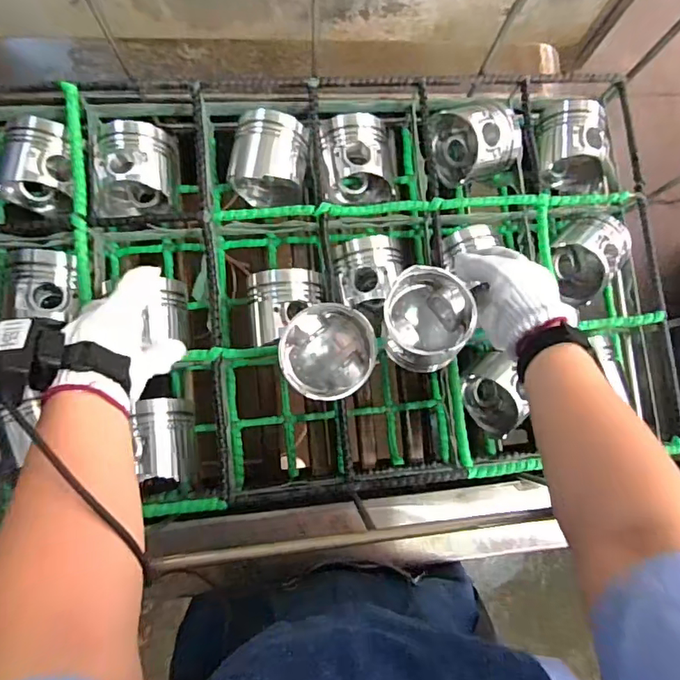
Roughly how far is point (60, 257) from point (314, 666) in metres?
0.516

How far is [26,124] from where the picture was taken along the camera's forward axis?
0.578 meters

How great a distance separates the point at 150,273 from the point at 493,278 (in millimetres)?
332

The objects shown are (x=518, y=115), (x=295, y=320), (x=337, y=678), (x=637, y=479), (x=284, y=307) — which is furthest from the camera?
(x=518, y=115)

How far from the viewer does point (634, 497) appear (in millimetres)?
314

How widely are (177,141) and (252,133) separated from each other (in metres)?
0.141

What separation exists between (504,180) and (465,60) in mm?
169

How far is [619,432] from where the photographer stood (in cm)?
34.4

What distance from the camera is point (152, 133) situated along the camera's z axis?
595 millimetres

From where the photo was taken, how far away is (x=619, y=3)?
122.9 cm

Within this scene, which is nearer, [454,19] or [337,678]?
[337,678]

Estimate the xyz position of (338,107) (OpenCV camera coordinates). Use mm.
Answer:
(0, -280, 606)

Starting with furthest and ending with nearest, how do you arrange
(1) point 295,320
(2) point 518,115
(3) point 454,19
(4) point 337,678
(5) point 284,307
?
1. (3) point 454,19
2. (2) point 518,115
3. (5) point 284,307
4. (1) point 295,320
5. (4) point 337,678

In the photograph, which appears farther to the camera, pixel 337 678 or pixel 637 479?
pixel 637 479

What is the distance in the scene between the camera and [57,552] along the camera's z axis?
30.4 cm

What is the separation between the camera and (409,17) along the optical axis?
1.238m

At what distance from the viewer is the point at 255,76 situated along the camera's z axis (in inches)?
25.51

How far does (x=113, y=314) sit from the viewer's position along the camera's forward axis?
45.0 cm

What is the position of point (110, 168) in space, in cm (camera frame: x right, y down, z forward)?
(-25.2, -18.8, 56.5)

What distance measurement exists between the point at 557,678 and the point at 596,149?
1.932 ft

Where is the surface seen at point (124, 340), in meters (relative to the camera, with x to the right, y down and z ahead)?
(-0.194, 0.001, 0.459)

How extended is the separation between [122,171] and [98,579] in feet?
1.442
